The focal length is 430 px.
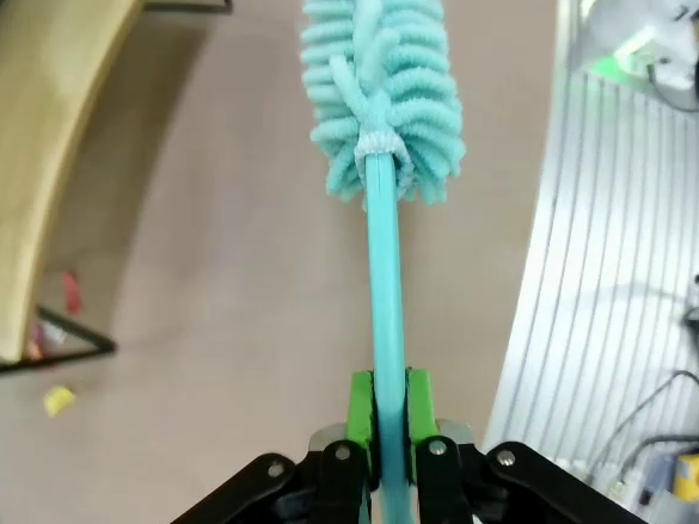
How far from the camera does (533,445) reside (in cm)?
52.5

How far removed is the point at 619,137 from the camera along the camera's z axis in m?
0.568

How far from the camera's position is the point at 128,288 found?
0.423m

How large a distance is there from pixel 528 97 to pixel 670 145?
365mm

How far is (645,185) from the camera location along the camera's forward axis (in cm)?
56.0

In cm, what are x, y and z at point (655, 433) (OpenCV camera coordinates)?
(47.2, 26.5, 51.5)

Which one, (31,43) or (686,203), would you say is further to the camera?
(686,203)

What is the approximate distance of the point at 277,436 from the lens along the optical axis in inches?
15.93

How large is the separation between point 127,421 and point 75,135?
11.95 inches

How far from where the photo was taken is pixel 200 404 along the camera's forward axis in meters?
0.410

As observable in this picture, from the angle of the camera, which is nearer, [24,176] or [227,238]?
[24,176]

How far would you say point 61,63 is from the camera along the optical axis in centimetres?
27.5

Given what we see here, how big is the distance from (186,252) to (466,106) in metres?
0.328

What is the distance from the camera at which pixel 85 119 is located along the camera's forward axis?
0.283m

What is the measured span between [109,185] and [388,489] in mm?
451

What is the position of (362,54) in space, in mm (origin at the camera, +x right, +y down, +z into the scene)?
(4, -75, 145)

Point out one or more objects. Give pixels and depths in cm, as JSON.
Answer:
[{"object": "teal handle", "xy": [387, 300], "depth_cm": 13.3}]

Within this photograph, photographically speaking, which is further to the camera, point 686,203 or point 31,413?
point 686,203
